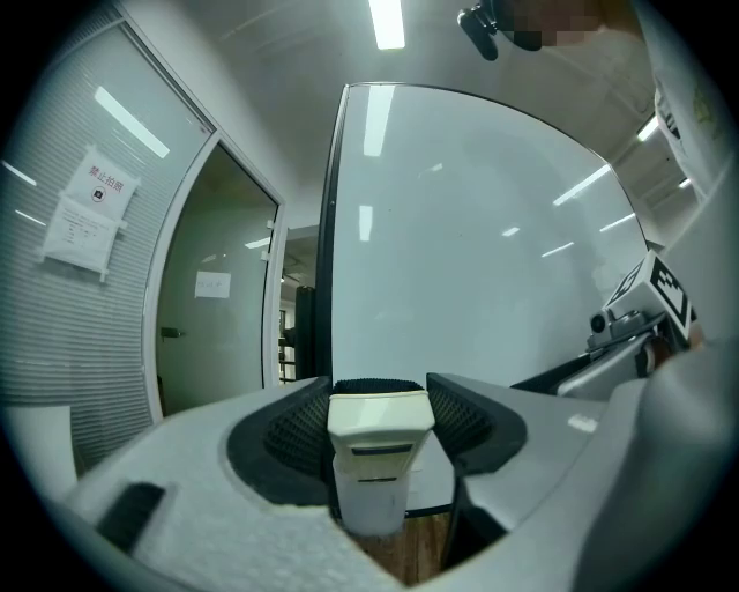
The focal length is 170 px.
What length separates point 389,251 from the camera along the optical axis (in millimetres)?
201

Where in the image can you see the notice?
(87, 221)

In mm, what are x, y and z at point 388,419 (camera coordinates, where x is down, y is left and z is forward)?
(52, -7, 64)

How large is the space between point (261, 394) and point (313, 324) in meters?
0.122

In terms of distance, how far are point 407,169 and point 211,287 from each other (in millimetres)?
1468

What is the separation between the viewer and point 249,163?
3.363ft

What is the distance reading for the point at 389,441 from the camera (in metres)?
0.061

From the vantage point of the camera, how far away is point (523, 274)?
0.193 m

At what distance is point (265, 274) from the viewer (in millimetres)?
1434

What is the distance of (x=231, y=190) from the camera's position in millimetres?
1012

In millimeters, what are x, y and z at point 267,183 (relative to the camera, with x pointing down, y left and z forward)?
(-994, 944, 1265)

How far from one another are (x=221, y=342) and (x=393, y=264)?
1489 mm

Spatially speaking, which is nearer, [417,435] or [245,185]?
[417,435]

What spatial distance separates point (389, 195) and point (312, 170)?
6.608 ft

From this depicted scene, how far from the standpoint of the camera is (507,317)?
184 millimetres

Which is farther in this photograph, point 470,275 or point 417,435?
point 470,275

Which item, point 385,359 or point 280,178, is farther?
point 280,178

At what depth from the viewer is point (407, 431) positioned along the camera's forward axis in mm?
60
